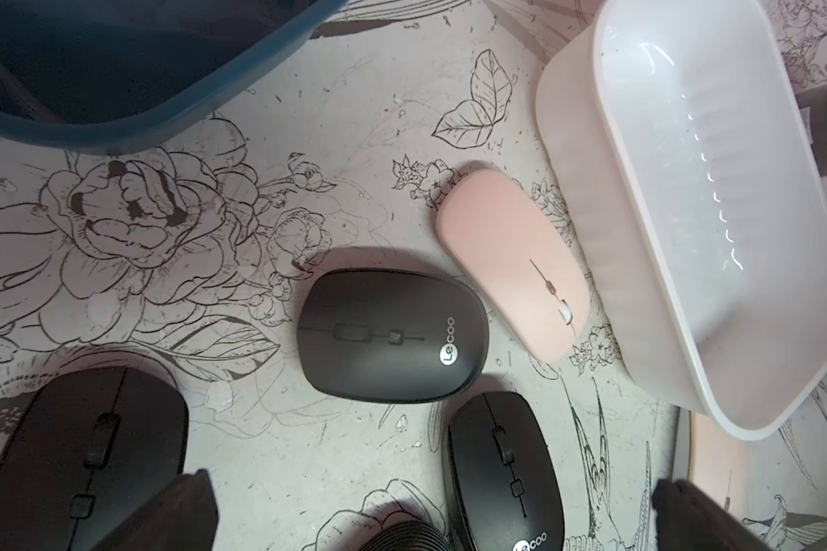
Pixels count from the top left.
Input: Which direction, right or left, gets the pink mouse near (495, 230) over to the white plastic tub near (665, 107)?
a: right
b: left
Output: a: right
Input: Judging by the image, which way, down or up, should the white plastic tub near (665, 107) go to reach the pink mouse near (495, 230)?
a: up
b: down
Output: b: down
